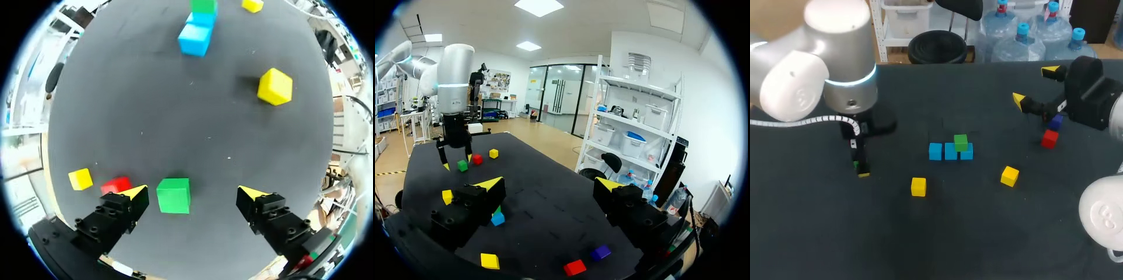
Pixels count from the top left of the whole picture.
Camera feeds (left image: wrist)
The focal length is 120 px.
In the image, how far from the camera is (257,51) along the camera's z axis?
0.121 meters

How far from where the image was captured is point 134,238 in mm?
152

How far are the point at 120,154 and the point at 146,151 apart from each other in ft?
0.133

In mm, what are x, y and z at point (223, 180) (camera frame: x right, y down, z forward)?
(36, 45, 136)

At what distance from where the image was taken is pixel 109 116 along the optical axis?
13.8cm

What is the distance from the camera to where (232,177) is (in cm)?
13.5

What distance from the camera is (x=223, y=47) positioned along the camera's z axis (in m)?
0.124

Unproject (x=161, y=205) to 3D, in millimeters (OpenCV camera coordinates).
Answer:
(-32, 64, 111)

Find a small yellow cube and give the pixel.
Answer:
(80, 179)

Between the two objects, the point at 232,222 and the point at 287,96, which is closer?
the point at 287,96

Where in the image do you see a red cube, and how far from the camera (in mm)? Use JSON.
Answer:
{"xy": [117, 185], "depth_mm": 117}

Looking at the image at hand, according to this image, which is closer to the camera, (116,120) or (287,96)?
(287,96)

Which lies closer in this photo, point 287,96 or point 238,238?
point 287,96

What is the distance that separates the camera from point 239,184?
0.445ft

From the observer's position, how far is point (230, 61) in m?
0.125

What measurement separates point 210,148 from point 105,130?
0.143 metres

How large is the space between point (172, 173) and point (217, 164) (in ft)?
0.175

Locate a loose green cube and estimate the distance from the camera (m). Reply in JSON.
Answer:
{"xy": [174, 195], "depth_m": 0.110}

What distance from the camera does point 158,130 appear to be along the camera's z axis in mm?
136

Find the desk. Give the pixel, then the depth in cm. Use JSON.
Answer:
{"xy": [175, 116], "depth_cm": 13.4}

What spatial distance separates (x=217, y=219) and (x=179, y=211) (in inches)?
2.57
